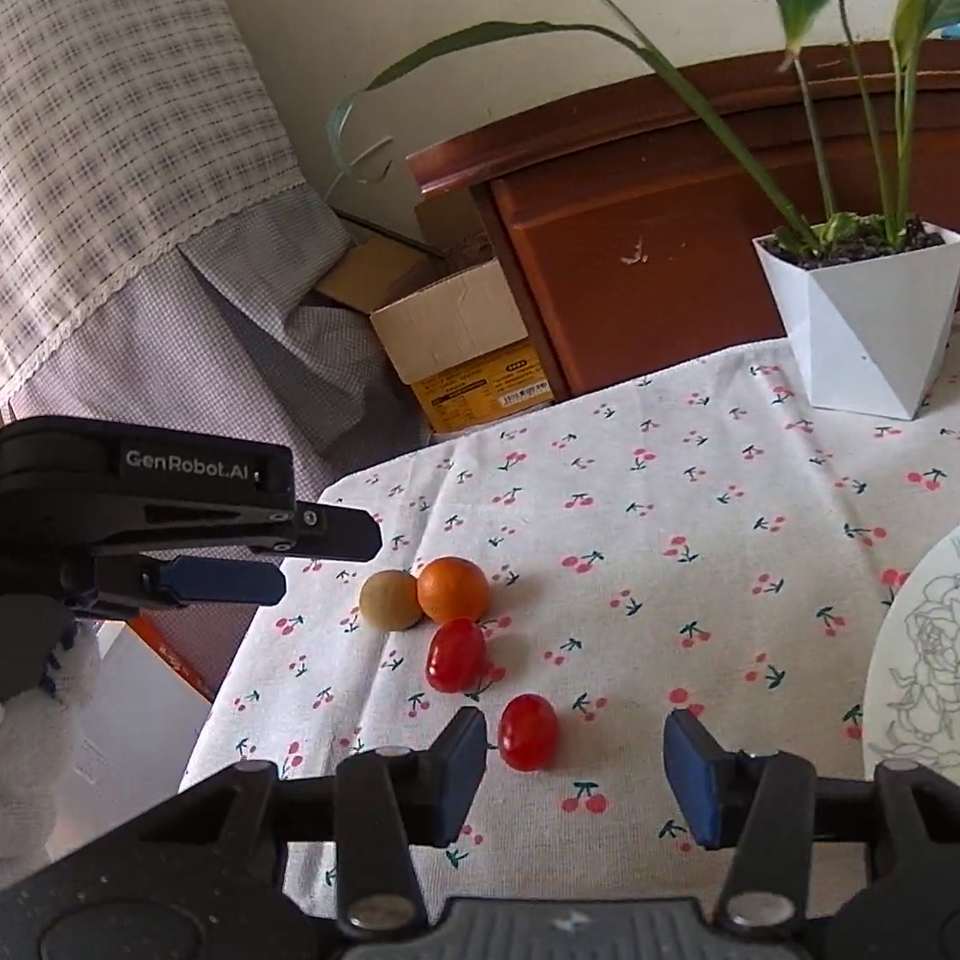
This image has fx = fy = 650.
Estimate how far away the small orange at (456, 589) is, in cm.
26.5
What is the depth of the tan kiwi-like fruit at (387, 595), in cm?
27.7
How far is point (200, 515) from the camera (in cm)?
14.6
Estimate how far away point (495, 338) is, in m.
0.487
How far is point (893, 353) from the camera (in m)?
0.255
